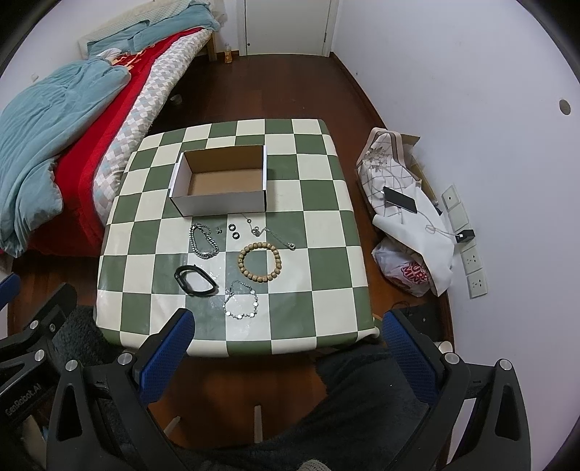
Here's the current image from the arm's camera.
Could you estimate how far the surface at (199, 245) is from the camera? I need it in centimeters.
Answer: 40.1 centimeters
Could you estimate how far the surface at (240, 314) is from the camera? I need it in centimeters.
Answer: 35.9 centimeters
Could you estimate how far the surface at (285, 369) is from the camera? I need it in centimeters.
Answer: 71.1 centimeters
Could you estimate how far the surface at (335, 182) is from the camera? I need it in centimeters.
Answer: 47.5 centimeters
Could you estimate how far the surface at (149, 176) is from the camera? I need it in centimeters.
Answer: 45.7 centimeters
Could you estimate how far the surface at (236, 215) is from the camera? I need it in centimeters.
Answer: 43.0 centimeters
